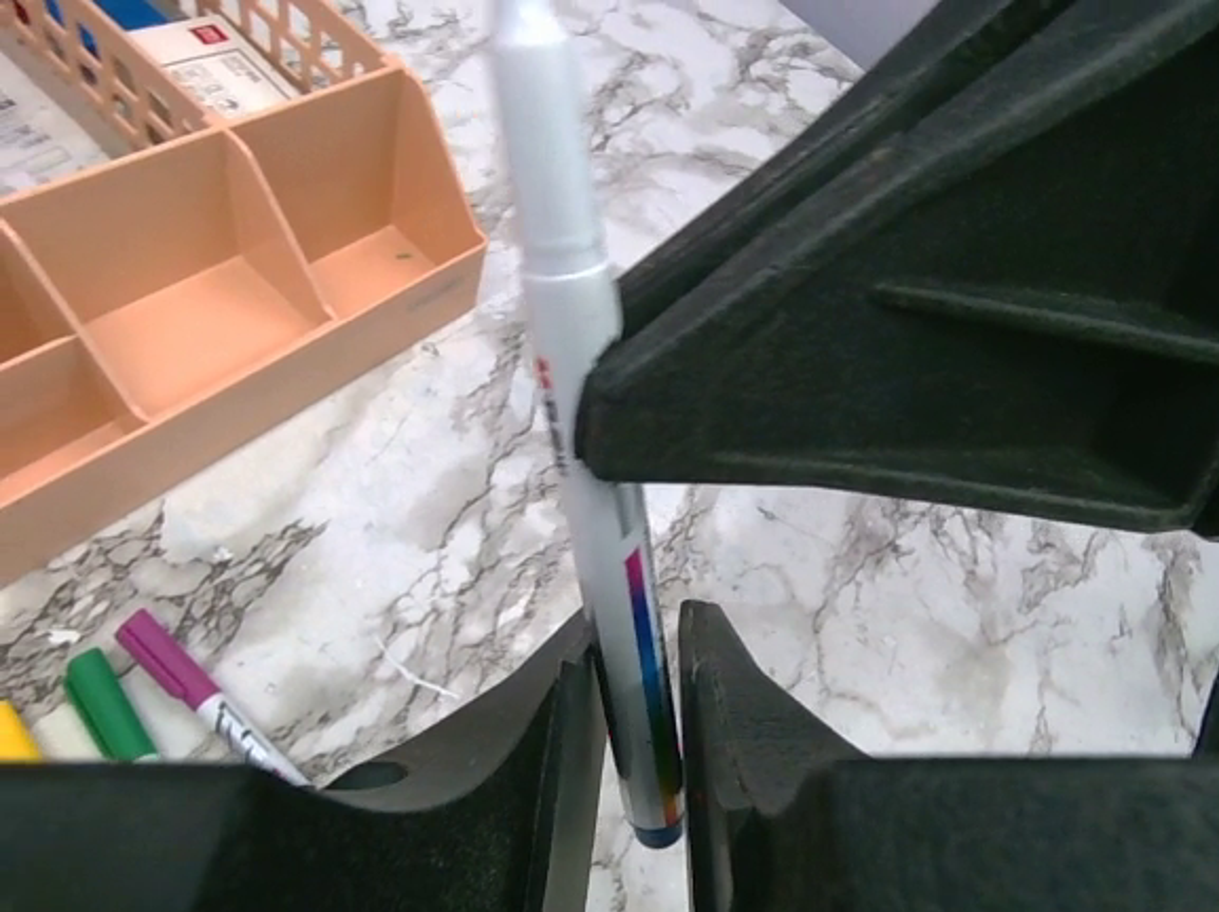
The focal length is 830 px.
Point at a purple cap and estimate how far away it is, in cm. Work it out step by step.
Position in the image: (148, 642)
Opposite edges: (126, 620), (205, 699)
Size in the image = √((205 − 126)² + (699 − 620)²) = 112 px
Actual size ≈ 3.8 cm
Distance = focal length × actual size ÷ size in the image = 830 × 3.8 ÷ 112 = 28.2 cm
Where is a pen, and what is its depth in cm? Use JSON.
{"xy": [565, 273], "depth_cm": 8.3}
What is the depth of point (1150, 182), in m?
0.094
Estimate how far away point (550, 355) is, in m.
0.088
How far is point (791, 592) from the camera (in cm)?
39.0
